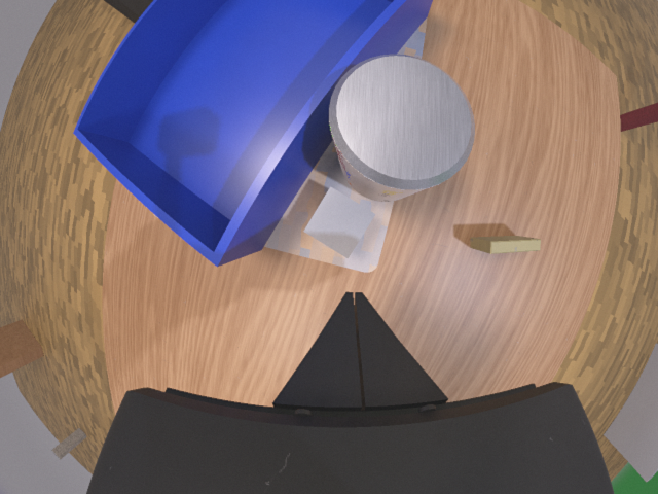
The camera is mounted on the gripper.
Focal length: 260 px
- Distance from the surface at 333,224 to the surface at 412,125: 0.097 m
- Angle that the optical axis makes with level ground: 81°
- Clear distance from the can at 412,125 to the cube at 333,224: 0.009 m
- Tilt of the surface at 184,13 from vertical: 0°
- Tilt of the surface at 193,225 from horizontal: 90°
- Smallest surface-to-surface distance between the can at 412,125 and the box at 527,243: 0.069 m
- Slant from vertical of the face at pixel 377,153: 90°
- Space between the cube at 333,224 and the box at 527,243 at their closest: 0.095 m
